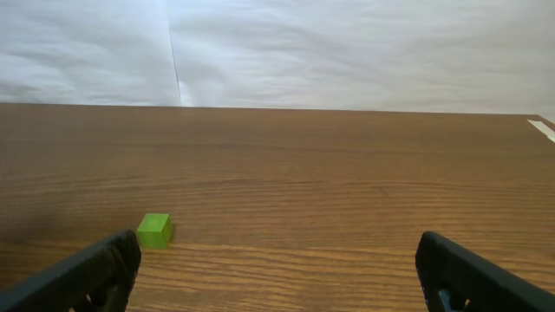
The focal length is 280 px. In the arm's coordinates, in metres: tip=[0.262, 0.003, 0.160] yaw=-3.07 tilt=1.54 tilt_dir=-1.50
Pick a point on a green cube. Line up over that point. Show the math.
Green cube: pixel (154, 230)
Where the gripper would land: below the image
Gap right in the image ≈ -0.132 m
Gap up in the image ≈ 0.149 m
Image right, in the arm's axes = (cos(yaw), sin(yaw)) = (cos(-3.07), sin(-3.07)) = (-0.997, -0.072)
Image up, in the arm's axes = (-sin(yaw), cos(yaw)) = (0.072, -0.997)
Move = gap right * image right + gap up * image up = -0.132 * (-0.997, -0.072) + 0.149 * (0.072, -0.997) = (0.142, -0.139) m
New position = tip + move = (0.262, 0.003) + (0.142, -0.139) = (0.404, -0.136) m
Distance to move = sqrt(0.142^2 + (-0.139)^2) = 0.199 m
Lined up before the move (within 0.02 m)? 0.199 >= 0.02, so no
